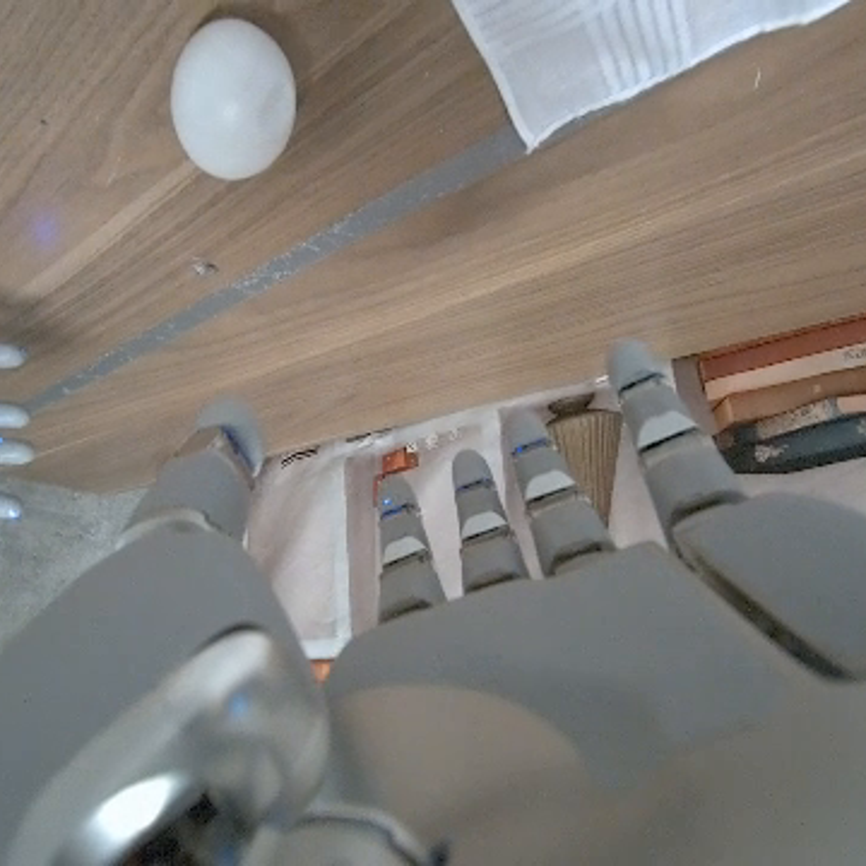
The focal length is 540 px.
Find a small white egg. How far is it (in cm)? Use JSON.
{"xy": [234, 82], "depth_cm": 18.2}
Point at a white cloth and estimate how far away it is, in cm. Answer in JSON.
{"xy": [576, 51], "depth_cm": 20.1}
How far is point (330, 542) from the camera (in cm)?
61.1
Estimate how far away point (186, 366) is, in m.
0.45
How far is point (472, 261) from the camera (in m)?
0.32
